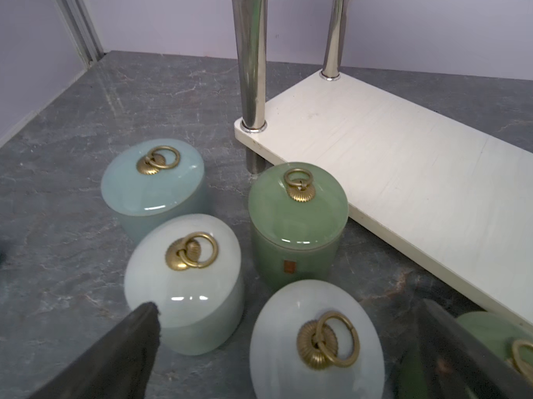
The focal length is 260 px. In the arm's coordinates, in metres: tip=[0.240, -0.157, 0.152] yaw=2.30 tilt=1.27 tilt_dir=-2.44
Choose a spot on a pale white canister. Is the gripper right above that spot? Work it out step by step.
Pale white canister: at (187, 278)
Spot straight below the gripper: (272, 357)
Error right in the picture ~ -0.052 m
Error up in the picture ~ 0.037 m
Picture right, in the arm's axes = (cos(yaw), sin(yaw)) = (cos(2.30), sin(2.30)) = (-0.666, 0.746)
Picture up, in the arm's axes = (-sin(yaw), cos(yaw)) = (-0.746, -0.666)
Move = error right * picture right + error up * picture up = -0.052 * (-0.666, 0.746) + 0.037 * (-0.746, -0.666) = (0.007, -0.063) m
Target = tip + move = (0.240, -0.157) + (0.007, -0.063) = (0.247, -0.220) m
Distance to move = sqrt(0.007**2 + (-0.063)**2) = 0.063 m
Lined up (within 0.02 m)? 0.063 >= 0.02, so no
